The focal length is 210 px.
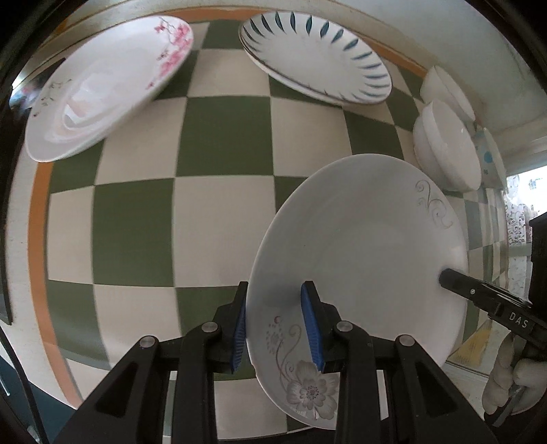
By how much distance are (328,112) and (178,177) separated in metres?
0.152

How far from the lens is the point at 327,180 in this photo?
11.3cm

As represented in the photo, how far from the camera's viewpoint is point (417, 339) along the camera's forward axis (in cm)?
14.1

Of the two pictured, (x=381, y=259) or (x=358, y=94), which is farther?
(x=358, y=94)

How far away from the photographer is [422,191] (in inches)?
5.82

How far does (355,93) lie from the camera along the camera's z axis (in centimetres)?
19.2

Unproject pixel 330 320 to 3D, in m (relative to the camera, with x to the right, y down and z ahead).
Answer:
(0.023, 0.038, 0.082)

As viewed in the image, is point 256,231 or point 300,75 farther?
point 300,75

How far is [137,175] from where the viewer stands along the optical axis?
0.136 metres

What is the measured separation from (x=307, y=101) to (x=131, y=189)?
17.8 centimetres

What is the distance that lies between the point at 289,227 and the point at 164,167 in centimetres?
11.0

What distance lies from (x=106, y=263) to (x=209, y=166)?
0.113m

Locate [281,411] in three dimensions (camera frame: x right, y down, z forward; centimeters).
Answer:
(0.6, 16.4, 14.0)

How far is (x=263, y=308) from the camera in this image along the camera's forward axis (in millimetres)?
103

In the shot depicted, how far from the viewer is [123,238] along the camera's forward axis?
0.130m

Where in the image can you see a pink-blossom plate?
(105, 85)

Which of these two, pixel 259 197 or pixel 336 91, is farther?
pixel 336 91

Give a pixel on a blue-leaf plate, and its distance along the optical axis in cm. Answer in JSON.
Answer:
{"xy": [317, 55], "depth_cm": 19.0}

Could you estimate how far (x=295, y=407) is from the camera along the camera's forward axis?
0.292 ft
